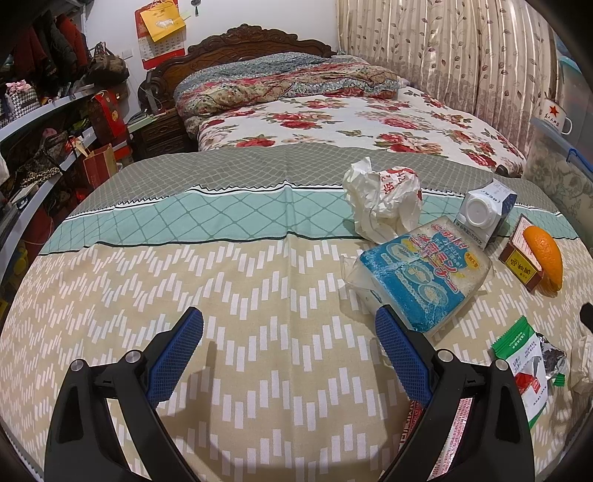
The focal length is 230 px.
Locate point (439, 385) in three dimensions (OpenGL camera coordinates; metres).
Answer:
(0.049, -0.045, -0.053)

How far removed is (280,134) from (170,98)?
5.034 ft

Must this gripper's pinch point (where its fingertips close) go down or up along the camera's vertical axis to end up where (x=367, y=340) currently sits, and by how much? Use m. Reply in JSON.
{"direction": "down", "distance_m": 0.022}

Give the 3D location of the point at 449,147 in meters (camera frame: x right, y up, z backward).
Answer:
(0.522, 0.333, -0.558)

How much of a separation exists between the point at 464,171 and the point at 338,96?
1.008m

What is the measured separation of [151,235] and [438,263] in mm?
249

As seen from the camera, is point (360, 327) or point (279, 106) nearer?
point (360, 327)

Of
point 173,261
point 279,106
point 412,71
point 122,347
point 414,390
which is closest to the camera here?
point 414,390

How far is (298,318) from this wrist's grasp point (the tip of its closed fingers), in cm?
1.5

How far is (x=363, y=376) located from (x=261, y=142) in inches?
23.84

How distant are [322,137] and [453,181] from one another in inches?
15.64

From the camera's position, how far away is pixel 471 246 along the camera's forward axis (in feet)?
0.426

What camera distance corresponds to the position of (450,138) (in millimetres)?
626

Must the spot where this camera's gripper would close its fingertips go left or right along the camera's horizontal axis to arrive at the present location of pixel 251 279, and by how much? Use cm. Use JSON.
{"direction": "left", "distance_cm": 2.8}

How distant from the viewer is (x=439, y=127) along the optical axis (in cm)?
72.2

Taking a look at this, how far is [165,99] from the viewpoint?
4.505 feet

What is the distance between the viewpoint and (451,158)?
0.498 meters

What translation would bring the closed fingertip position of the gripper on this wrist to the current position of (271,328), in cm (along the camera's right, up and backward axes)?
(-1.2, -1.5, -0.5)

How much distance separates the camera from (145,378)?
5.7cm

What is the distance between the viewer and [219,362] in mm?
120

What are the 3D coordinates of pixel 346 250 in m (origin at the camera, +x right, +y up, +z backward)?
(0.045, -0.001, -0.181)

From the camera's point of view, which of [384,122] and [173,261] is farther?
[384,122]

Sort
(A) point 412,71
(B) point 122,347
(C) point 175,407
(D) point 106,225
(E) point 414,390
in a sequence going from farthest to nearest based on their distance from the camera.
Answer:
(A) point 412,71
(D) point 106,225
(B) point 122,347
(C) point 175,407
(E) point 414,390

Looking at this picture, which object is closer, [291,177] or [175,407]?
[175,407]

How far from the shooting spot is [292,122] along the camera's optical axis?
2.284 ft

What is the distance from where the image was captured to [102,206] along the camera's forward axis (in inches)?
10.16
